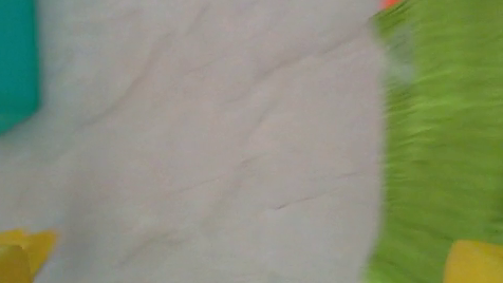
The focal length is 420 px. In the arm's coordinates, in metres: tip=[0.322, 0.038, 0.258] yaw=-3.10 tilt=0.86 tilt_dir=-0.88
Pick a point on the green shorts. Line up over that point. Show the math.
Green shorts: at (487, 88)
Going straight down, the gripper lands at: (437, 211)
Offset right in the picture ≈ 0.044 m
Offset up in the picture ≈ 0.065 m
Picture right, in the arm's axes = (cos(yaw), sin(yaw)) = (cos(-3.10), sin(-3.10)) = (-0.999, -0.042)
Picture up, in the arm's axes = (-sin(yaw), cos(yaw)) = (0.042, -0.999)
Move = offset right × picture right + offset up × picture up = 0.044 × (-0.999, -0.042) + 0.065 × (0.042, -0.999) = (-0.041, -0.067) m
Target = tip + move = (0.322, 0.038) + (-0.041, -0.067) = (0.281, -0.029) m
Length of the move = √((-0.041)² + (-0.067)²) = 0.079 m
Lined up already (within 0.02 m)? 0.079 ≥ 0.02, so no
